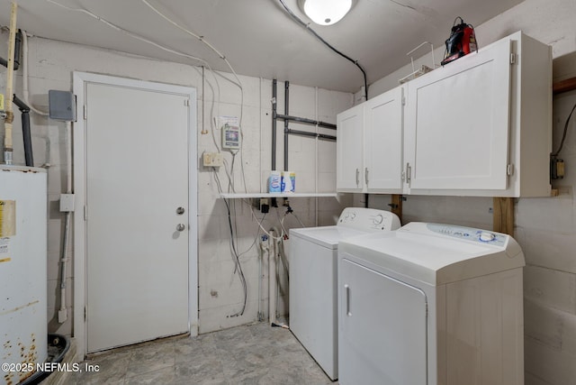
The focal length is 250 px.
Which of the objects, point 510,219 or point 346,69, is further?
point 346,69

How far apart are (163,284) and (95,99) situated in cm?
160

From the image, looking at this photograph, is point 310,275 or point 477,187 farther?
point 310,275

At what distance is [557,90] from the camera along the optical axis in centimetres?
128

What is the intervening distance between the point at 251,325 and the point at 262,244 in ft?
2.59

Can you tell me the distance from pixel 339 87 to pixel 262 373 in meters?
2.76

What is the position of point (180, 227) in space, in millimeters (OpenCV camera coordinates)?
(-952, 311, 2195)

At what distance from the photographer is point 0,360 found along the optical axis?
1.32 metres

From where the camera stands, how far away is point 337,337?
5.68 ft

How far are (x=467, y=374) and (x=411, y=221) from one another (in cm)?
124

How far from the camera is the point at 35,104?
1.82 meters

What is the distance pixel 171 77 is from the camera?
85.4 inches

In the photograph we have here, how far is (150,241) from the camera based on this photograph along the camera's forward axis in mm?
2113

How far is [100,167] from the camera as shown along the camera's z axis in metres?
1.96

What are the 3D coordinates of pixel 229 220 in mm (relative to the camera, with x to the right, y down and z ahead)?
(-567, 268, 2387)

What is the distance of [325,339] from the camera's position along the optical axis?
1.81 m

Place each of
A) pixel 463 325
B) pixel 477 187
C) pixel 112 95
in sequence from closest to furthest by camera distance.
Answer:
pixel 463 325 → pixel 477 187 → pixel 112 95

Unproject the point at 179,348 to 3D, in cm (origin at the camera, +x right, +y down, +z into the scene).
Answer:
(-91, 131, 208)

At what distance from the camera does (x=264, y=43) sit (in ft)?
6.26

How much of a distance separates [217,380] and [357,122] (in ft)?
7.52

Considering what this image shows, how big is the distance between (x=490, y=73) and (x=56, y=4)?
2.48 m

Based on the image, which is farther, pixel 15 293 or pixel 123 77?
pixel 123 77

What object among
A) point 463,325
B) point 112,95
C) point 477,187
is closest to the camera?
point 463,325
